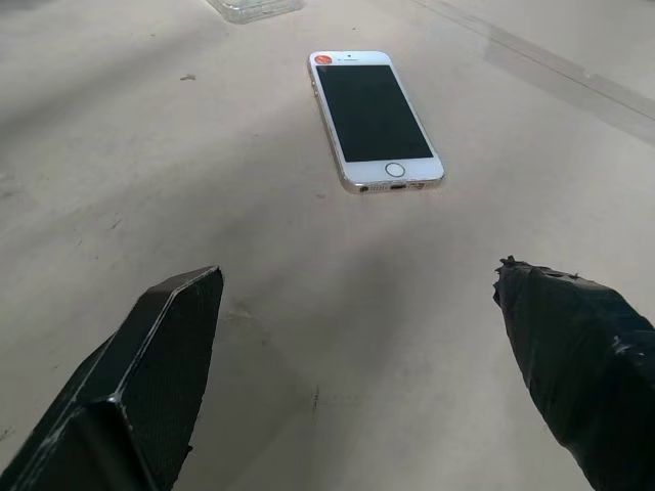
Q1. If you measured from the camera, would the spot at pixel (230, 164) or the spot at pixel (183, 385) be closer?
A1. spot at pixel (183, 385)

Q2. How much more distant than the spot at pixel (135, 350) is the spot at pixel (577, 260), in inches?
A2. 4.9

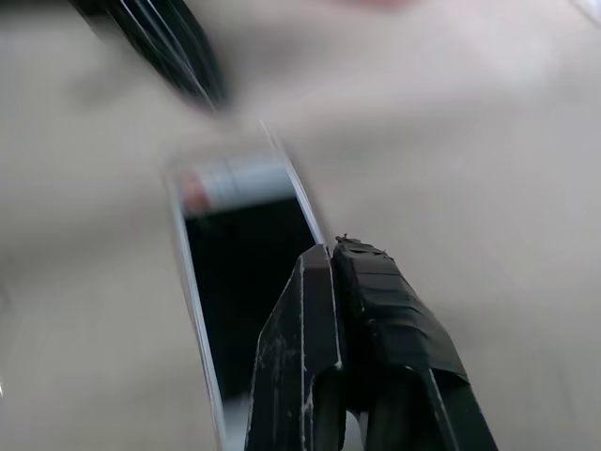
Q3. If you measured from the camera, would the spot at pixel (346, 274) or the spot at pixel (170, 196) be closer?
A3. spot at pixel (346, 274)

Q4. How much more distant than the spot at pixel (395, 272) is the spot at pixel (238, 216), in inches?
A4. 3.6

